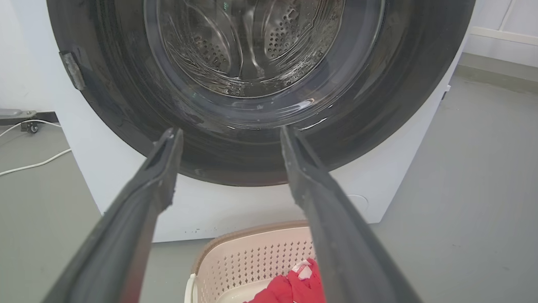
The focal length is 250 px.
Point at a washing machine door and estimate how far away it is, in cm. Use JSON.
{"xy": [115, 69], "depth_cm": 32.3}
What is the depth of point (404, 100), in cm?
35.6
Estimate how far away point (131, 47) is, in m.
0.324
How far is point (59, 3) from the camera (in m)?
0.269
